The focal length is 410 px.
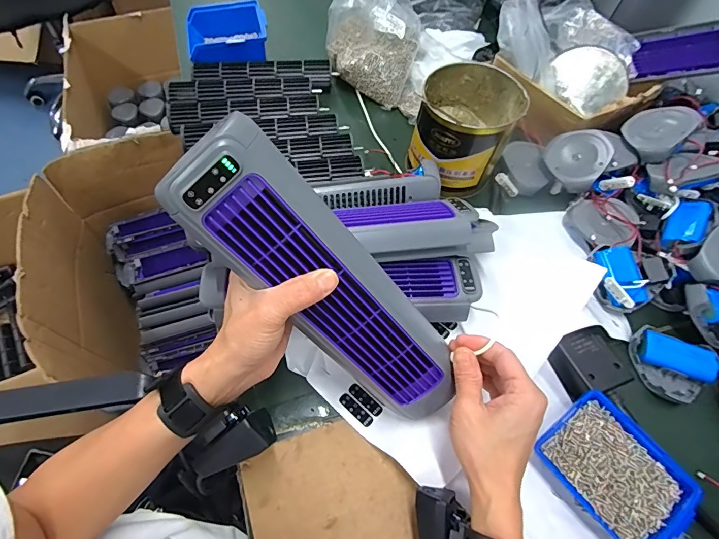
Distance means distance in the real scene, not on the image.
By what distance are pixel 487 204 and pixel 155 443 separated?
49.4cm

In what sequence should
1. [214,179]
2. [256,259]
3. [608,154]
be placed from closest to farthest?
[214,179]
[256,259]
[608,154]

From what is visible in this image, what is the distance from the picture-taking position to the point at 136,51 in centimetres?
108.3

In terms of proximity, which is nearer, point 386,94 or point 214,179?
point 214,179

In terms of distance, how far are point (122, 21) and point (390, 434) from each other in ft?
4.024

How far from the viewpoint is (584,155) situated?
0.559m

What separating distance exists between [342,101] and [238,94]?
170mm

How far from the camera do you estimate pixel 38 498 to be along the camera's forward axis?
26.9cm

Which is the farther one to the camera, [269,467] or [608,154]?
[608,154]

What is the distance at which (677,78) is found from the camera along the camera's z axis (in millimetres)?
624

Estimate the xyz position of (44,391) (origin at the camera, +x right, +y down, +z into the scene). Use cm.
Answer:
(-39.7, 15.4, 46.7)

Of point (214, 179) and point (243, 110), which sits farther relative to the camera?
point (243, 110)

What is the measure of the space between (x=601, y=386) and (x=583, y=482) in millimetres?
98

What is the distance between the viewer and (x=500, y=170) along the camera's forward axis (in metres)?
0.598

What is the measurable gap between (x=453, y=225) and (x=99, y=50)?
1.127 m

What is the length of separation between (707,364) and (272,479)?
461 mm

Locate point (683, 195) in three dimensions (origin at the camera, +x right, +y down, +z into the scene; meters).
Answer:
(0.389, -0.090, 0.547)

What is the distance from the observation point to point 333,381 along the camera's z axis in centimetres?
43.6

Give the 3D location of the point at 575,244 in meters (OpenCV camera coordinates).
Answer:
(0.264, -0.031, 0.545)

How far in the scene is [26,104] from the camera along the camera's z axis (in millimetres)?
1407

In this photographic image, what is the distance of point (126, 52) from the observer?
1.069m

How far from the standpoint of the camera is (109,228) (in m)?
0.964

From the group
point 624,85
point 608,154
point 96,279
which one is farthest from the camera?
point 96,279
